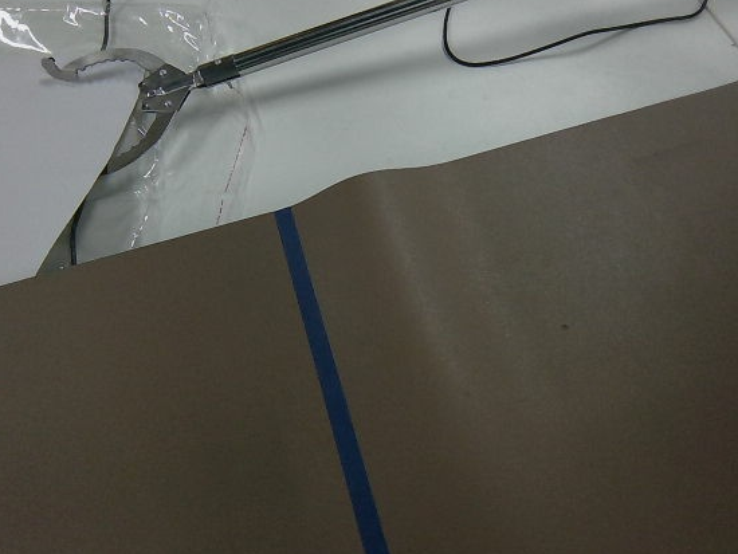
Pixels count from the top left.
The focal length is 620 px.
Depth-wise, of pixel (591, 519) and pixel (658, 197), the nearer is pixel (591, 519).
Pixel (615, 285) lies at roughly 13 inches from the camera.
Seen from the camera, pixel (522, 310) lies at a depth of 13 inches.
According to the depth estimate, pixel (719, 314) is 12 inches from the camera.
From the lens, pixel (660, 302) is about 13 inches away.
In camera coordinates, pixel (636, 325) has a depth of 12 inches.
